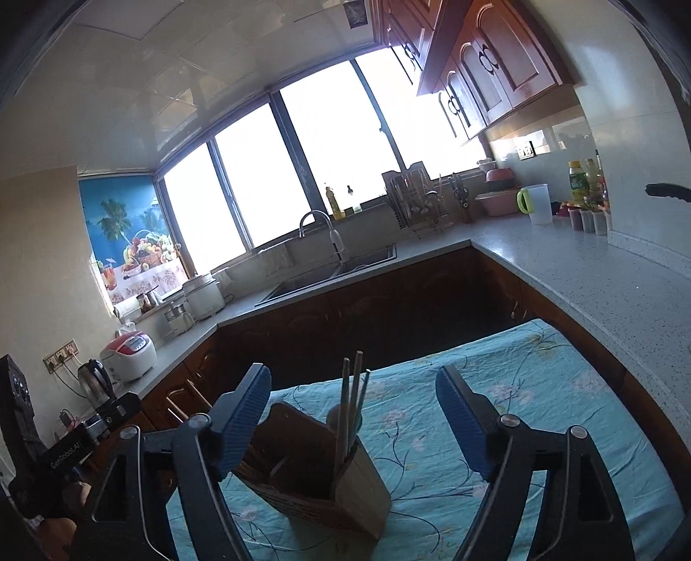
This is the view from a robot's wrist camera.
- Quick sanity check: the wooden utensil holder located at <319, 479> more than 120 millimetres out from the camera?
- yes
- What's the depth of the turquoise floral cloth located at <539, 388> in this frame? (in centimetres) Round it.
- 32 centimetres
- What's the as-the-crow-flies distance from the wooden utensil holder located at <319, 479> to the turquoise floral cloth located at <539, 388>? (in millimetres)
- 337 millimetres
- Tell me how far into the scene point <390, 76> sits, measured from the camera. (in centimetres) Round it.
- 142 centimetres
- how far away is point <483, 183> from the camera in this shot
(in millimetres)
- 1328 millimetres
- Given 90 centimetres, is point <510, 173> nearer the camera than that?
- no
